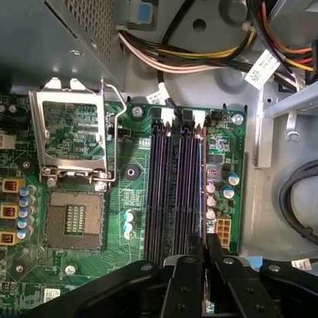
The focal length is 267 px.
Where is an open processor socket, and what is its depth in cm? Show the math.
Pixel: (74, 224)
Endpoints: (46, 219), (103, 222)
Size in pixels = √((103 - 46)² + (222 - 219)²) = 57 px
Physical size ≈ 4.1 cm
Distance from the camera = focal length · physical size / size in pixels = 267 · 4.1 / 57 = 19.2 cm
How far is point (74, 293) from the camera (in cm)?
8.2
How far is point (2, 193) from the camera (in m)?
0.188
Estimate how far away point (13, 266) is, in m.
0.190
